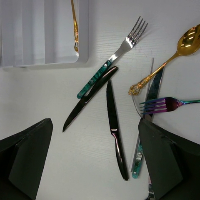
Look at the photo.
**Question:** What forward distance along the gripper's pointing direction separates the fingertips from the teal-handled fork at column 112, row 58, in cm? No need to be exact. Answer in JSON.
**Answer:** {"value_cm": 20}

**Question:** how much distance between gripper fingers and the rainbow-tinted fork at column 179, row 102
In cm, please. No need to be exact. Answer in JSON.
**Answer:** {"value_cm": 20}

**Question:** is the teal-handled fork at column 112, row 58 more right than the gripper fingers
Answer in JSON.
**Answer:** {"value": true}

